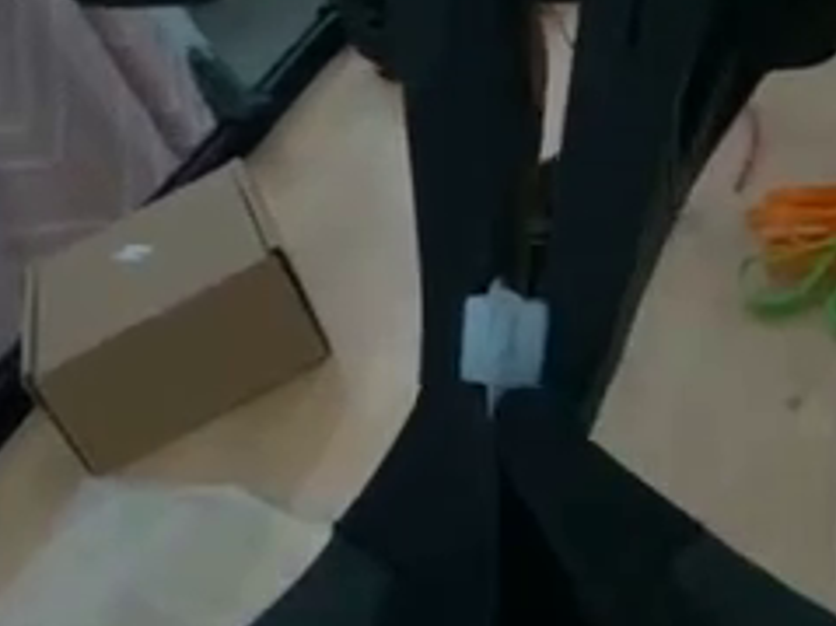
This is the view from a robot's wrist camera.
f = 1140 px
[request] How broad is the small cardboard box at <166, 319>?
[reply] 10.4 centimetres
